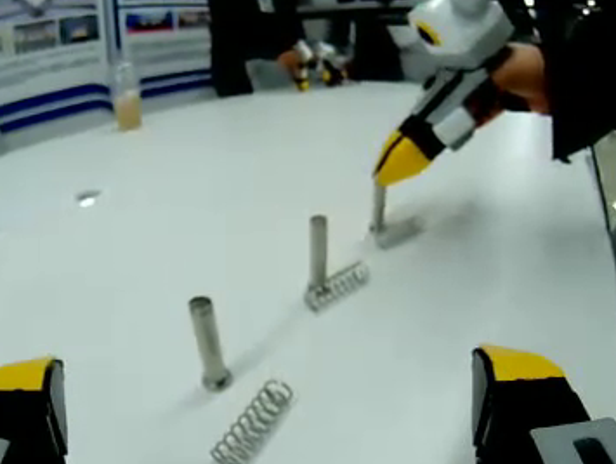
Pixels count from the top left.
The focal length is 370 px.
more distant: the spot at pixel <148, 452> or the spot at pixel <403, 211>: spot at pixel <403, 211>
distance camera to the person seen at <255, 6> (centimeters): 130.4
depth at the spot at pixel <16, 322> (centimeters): 21.0
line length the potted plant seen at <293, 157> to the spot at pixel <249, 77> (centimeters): Not in the image
